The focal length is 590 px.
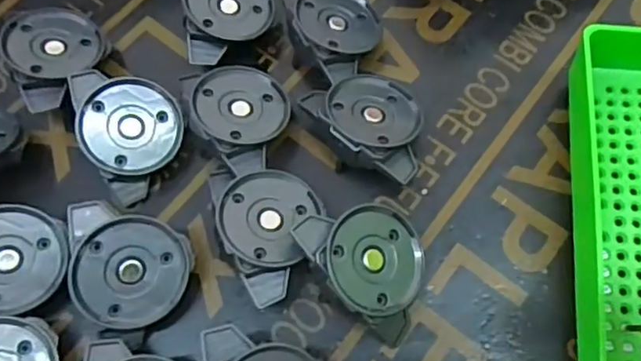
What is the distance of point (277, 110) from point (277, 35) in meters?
0.05

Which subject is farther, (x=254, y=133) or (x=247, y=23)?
(x=247, y=23)

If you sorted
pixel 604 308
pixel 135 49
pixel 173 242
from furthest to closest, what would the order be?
1. pixel 135 49
2. pixel 173 242
3. pixel 604 308

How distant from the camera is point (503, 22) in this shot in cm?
28.7

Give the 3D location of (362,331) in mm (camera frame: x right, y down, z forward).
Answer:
(18, 60, 244)

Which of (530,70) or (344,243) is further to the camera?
(530,70)

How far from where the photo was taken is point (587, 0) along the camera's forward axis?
11.24 inches

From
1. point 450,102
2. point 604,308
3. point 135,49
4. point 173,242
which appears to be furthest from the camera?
point 135,49

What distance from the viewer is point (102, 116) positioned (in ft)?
0.86

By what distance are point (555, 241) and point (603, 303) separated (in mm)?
32

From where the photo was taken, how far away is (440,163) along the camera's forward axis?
265 millimetres

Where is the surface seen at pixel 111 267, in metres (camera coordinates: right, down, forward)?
(-0.080, 0.033, 0.243)

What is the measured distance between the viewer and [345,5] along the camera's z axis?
0.28 metres

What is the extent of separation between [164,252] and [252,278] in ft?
0.13

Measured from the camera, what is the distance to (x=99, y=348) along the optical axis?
23.8 cm

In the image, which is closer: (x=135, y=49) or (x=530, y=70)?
(x=530, y=70)

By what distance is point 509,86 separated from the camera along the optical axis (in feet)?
0.90

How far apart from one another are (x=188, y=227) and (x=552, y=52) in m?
0.19

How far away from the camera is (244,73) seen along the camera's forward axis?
0.896 feet

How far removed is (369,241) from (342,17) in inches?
4.34

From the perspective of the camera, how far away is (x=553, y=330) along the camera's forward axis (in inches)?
9.22

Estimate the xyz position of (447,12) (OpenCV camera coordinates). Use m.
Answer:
(0.066, -0.086, 0.292)

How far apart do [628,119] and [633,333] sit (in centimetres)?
9.2
